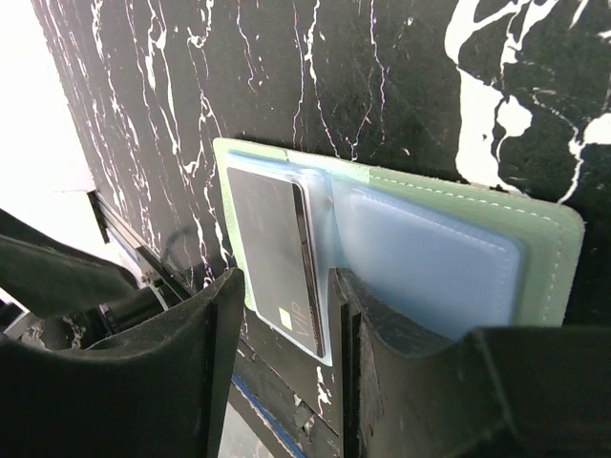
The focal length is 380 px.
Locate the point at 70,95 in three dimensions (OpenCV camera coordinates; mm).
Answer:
(-300, -174, 473)

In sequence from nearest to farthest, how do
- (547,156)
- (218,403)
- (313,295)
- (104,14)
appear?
1. (547,156)
2. (218,403)
3. (313,295)
4. (104,14)

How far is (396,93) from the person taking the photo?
10.5cm

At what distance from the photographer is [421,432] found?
5.0cm

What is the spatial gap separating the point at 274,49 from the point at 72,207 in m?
0.58

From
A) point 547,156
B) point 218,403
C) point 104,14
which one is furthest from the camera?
point 104,14

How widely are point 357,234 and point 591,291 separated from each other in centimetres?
6.4

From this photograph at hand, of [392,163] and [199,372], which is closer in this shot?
[199,372]

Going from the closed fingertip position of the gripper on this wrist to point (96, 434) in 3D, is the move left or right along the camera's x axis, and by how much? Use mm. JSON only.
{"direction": "left", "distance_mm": 19}

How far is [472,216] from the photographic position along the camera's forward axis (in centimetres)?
9.3

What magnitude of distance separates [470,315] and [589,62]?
0.202 feet

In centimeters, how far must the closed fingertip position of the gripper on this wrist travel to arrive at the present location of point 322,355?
5.0

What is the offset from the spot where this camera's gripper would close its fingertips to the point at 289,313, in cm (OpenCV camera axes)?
(0.0, 2.2, 3.2)

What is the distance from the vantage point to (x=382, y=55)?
10.4 cm

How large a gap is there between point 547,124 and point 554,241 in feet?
0.08

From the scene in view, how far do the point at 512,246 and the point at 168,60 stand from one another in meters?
0.20

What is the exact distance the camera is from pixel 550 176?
0.08 m

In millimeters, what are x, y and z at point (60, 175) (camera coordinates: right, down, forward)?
(-367, -86, 555)

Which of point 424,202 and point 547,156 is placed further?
point 424,202

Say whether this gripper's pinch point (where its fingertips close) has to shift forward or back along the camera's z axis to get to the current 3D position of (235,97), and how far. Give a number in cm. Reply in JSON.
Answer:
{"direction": "forward", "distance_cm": 2.2}

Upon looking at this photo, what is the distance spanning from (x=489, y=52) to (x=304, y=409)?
0.752 feet

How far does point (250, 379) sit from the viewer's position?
0.31 metres

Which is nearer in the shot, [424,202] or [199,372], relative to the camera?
[199,372]

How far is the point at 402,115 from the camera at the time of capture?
10.6cm

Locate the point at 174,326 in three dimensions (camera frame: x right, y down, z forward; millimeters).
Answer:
(-30, 21, 85)

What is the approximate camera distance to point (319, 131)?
0.444 feet

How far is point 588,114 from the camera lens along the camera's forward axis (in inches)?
2.88
